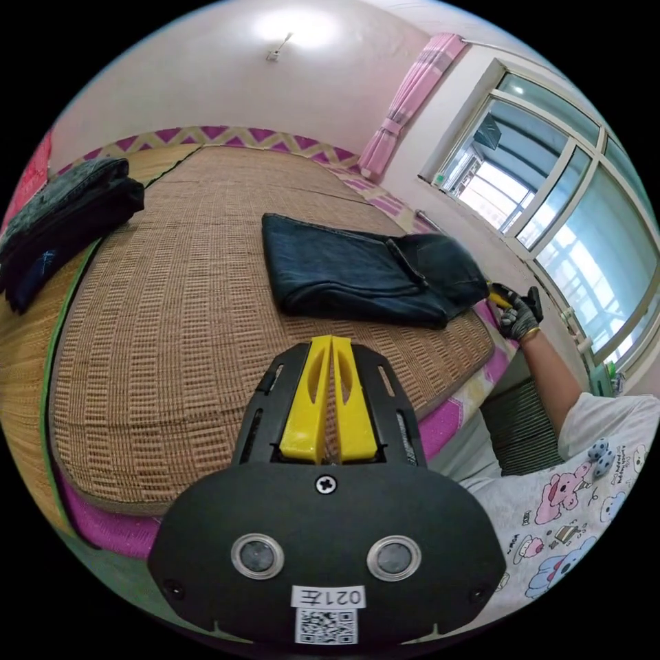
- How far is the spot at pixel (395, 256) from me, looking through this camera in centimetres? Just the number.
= 48.1
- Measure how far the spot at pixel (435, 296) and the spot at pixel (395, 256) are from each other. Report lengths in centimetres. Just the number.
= 14.9
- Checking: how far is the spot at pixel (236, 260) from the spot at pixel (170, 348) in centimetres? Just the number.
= 19.0
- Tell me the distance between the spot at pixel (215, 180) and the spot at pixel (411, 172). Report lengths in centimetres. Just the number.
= 161.7
